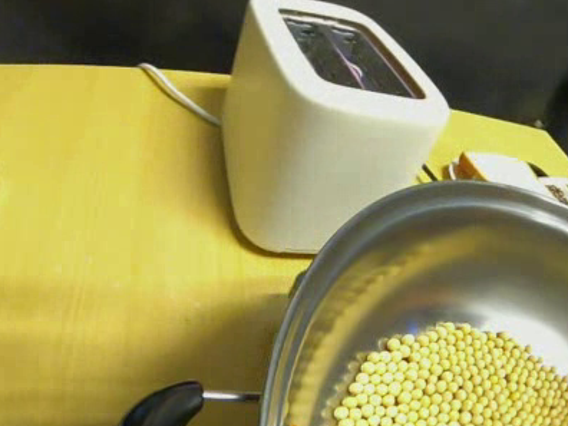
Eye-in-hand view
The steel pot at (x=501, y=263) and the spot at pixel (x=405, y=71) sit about 17.7 cm from each other.
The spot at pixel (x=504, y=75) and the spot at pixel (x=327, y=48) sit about 63.0 cm from each other.
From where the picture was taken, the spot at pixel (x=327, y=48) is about 34.2 cm away.
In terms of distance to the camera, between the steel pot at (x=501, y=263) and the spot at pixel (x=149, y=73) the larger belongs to the spot at pixel (x=149, y=73).
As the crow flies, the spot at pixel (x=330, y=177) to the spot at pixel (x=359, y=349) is 14.1 cm.
